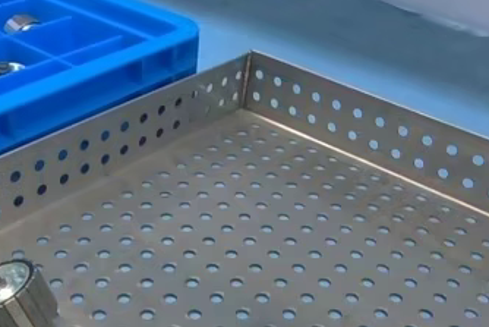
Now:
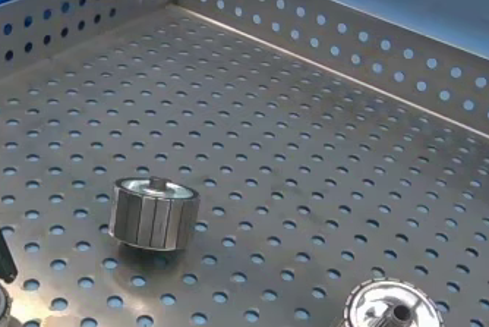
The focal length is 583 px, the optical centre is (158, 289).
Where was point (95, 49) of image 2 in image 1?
[156, 164]
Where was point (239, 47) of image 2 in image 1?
[311, 157]
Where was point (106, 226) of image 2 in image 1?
out of view
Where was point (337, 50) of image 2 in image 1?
[422, 161]
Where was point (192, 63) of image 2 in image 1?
[258, 178]
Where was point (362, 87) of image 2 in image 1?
[451, 201]
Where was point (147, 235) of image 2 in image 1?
out of view
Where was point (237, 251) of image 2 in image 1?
out of view
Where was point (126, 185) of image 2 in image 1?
out of view
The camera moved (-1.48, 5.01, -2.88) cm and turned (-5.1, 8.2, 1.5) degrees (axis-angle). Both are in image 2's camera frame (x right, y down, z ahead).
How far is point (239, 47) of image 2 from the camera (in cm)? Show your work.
Match in image 1: (311, 157)
Lens distortion: small
Corrected for the turn = (311, 157) rotated by (5.1, -8.2, -1.5) degrees = (223, 103)
Disparity in y = 103 - 47 = 56 px
Pixels from centre = 103 - 289 = -186 px
Depth = (focal length * move down - pixels from centre * move ahead) / disparity = (583 * 5.01 - (-186) * (-2.88)) / 56 = (2920.83 - 535.68) / 56 = 2385.15 / 56 = 42.6 cm
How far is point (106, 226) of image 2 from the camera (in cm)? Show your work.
Match in image 1: out of view, so can't triangulate
Depth by eye ~ 27.7 cm
